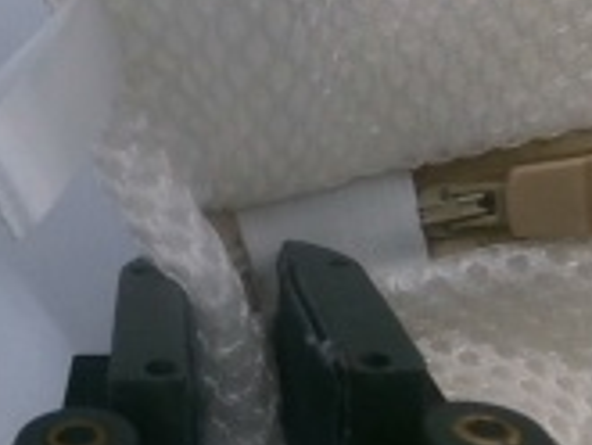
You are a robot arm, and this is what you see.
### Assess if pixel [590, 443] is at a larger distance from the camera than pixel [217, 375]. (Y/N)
Y.

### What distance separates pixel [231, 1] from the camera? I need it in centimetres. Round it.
Pixel [231, 1] sits 9 cm from the camera.

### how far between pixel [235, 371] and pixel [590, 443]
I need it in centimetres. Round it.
The distance of pixel [235, 371] from pixel [590, 443] is about 5 cm.

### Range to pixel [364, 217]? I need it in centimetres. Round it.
The depth of pixel [364, 217] is 11 cm.

